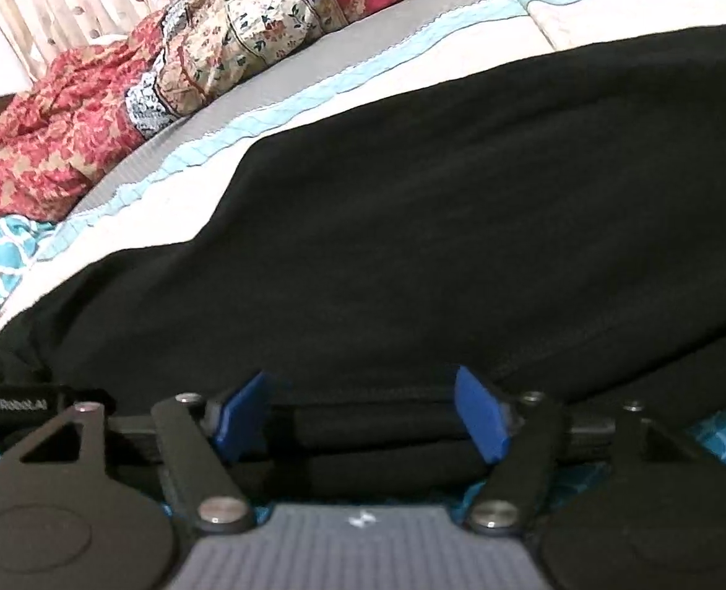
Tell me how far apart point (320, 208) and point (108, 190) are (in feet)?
2.023

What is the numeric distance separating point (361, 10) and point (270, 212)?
0.563 meters

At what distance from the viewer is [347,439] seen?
0.440 ft

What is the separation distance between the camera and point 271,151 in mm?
244

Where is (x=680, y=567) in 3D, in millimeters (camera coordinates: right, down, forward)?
(39, 34, 40)

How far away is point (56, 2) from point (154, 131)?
97.9 centimetres

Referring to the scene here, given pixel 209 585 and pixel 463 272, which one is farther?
pixel 463 272

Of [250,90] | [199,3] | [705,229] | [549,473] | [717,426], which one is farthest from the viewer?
[199,3]

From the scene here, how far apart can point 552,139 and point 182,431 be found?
17.5 centimetres

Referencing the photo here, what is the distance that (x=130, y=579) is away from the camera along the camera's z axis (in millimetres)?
41

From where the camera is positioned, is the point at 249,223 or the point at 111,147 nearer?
the point at 249,223

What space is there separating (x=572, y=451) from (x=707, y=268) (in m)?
0.085

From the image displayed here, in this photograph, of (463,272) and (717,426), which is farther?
(463,272)

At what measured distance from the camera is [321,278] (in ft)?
0.647

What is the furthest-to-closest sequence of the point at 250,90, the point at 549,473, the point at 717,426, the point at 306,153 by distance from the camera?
the point at 250,90 → the point at 306,153 → the point at 717,426 → the point at 549,473

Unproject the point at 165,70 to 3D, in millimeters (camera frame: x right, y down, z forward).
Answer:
(-345, -387, 684)

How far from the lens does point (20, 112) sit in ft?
2.947

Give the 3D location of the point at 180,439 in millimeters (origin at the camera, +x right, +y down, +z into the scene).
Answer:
(-33, 26, 77)

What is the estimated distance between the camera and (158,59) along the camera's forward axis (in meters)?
0.791

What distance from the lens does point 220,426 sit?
0.294 feet

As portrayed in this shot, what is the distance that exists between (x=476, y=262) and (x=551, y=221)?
32mm

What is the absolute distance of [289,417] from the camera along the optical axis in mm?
143

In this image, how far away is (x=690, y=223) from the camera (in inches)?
5.04
